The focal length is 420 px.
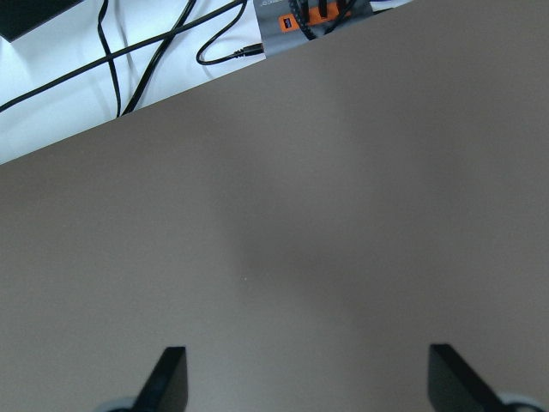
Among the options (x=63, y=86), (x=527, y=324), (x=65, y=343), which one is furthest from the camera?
(x=63, y=86)

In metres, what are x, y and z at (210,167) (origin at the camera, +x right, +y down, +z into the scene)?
(-0.069, -0.026, 0.287)

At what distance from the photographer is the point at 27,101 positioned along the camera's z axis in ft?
1.298

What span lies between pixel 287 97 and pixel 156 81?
0.529ft

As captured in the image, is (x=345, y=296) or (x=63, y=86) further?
(x=63, y=86)

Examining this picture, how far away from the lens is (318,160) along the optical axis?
0.280 m

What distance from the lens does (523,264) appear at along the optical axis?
24.8 centimetres

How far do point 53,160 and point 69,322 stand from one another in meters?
0.116

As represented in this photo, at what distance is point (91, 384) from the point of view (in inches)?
10.19

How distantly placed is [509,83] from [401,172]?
9.4 centimetres

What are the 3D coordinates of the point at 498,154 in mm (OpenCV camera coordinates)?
(120, -33, 267)

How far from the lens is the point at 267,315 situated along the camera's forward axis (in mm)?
258

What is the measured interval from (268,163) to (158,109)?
91 mm

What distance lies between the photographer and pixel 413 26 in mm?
291

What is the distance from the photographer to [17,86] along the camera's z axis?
400 mm

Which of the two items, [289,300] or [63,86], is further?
[63,86]

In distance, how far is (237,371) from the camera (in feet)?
0.822

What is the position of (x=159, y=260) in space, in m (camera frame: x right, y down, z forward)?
(-0.100, 0.036, 0.276)

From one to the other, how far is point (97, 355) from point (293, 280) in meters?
0.133

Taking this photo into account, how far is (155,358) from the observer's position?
259 millimetres

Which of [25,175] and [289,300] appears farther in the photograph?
[25,175]

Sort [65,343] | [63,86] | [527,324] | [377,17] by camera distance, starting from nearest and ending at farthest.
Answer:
[527,324] → [65,343] → [377,17] → [63,86]

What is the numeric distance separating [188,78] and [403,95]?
0.670ft
